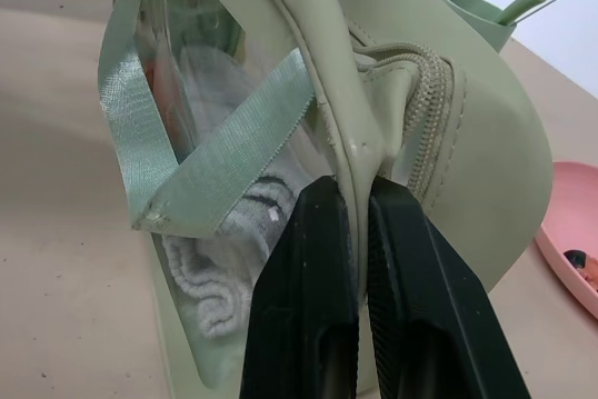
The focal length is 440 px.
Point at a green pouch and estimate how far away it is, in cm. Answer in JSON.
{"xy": [370, 78], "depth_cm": 11.0}
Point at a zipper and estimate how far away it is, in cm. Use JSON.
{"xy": [429, 105], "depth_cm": 10.4}
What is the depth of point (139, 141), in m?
0.16
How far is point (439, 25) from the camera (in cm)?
12.9
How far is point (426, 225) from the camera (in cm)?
7.5
